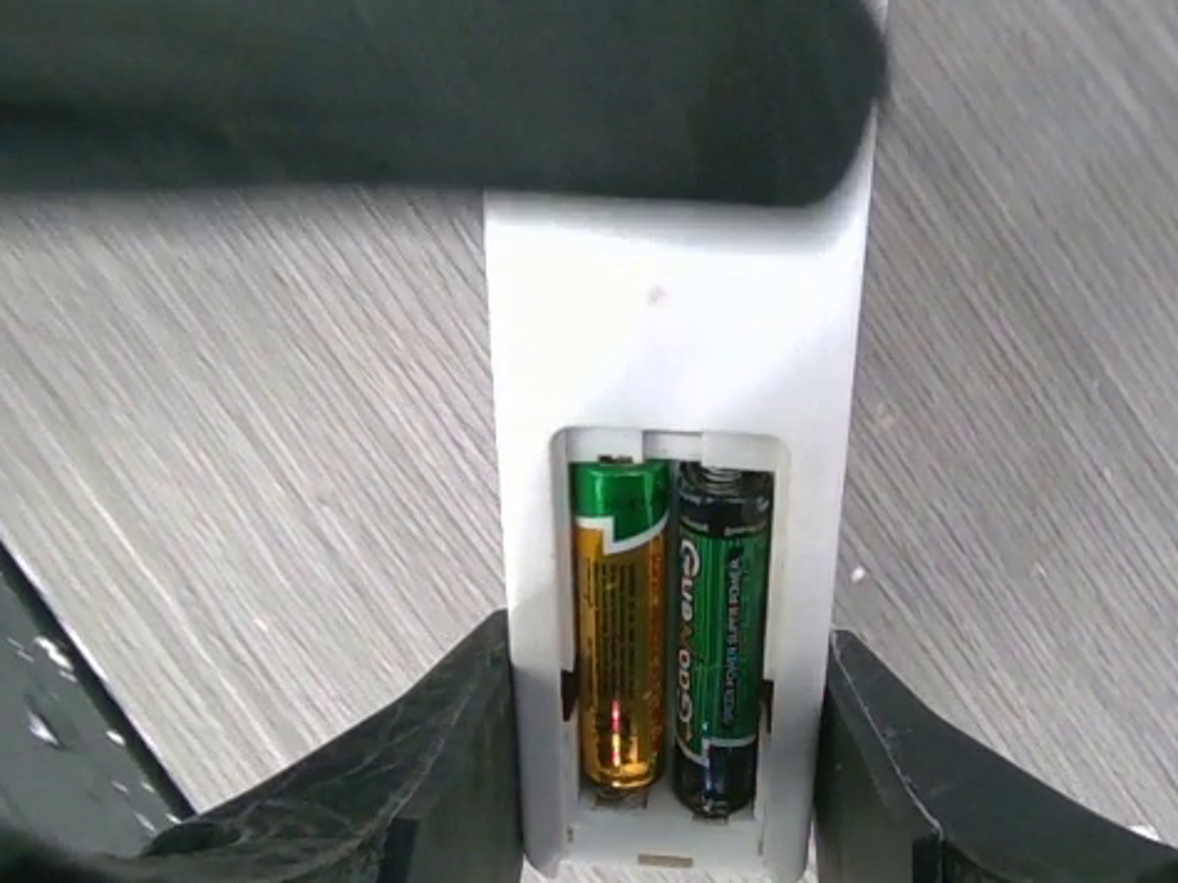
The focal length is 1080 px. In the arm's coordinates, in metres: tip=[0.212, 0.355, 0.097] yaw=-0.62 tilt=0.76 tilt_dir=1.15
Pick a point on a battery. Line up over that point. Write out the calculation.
Battery: at (722, 499)
Going straight down, the gripper lands at: (673, 638)
Error right in the picture ~ 0.013 m
Error up in the picture ~ 0.024 m
Picture right, in the arm's axes = (cos(yaw), sin(yaw)) = (cos(-0.62), sin(-0.62)) = (0.814, -0.581)
Picture up, in the arm's axes = (-sin(yaw), cos(yaw)) = (0.581, 0.814)
Move = error right * picture right + error up * picture up = 0.013 * (0.814, -0.581) + 0.024 * (0.581, 0.814) = (0.025, 0.012) m
New position = tip + move = (0.212, 0.355) + (0.025, 0.012) = (0.237, 0.367) m
Distance to move = sqrt(0.025**2 + 0.012**2) = 0.028 m
Already lined up (within 0.02 m)? 0.028 >= 0.02, so no
